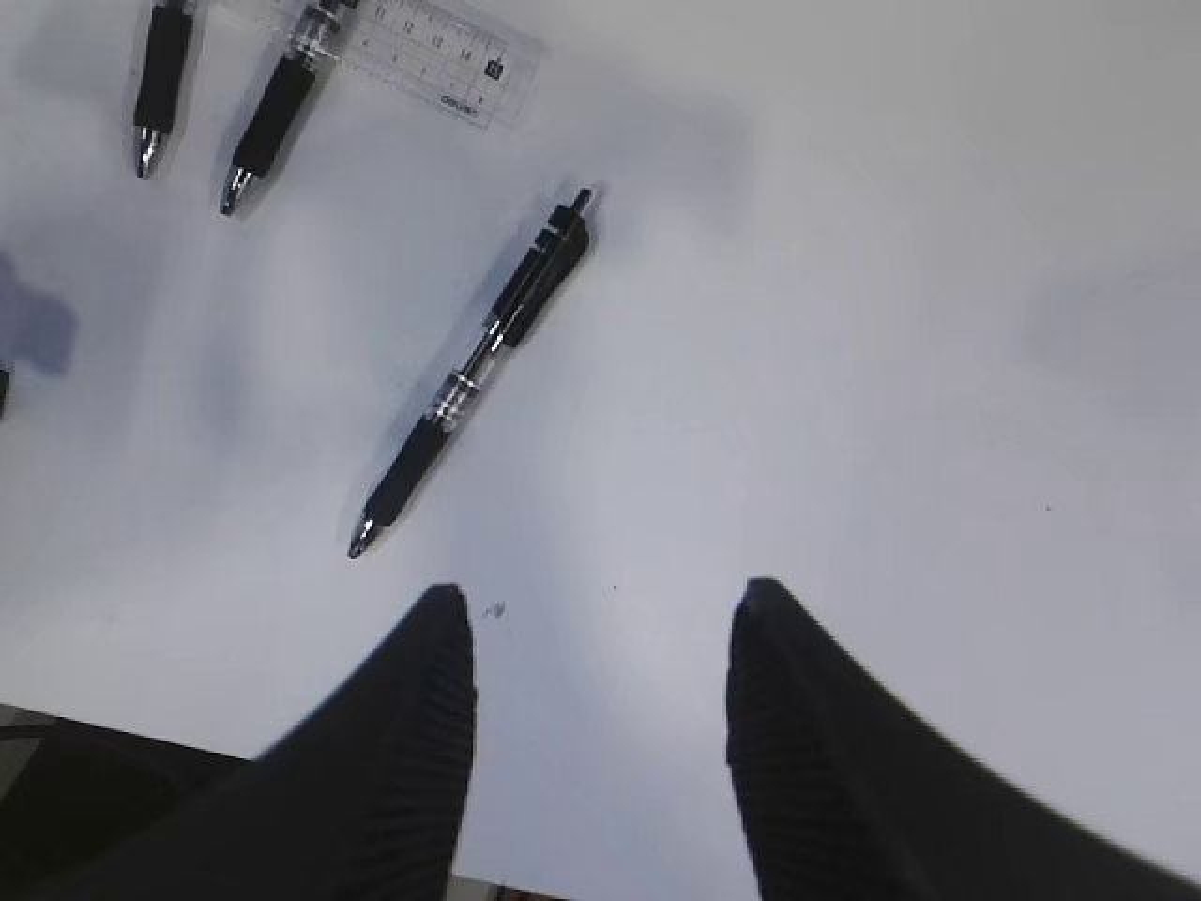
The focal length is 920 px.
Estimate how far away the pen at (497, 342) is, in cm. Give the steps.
Real span ≈ 14.4 cm
Edges: (361, 553), (592, 195)
Span in the image = √((592 - 361)² + (553 - 195)²) = 426 px
Depth = focal length · real span / span in the image = 920 · 14.4 / 426 = 31.1 cm
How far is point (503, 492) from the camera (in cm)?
32.0
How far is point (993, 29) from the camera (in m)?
0.308
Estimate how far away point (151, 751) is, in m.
0.343
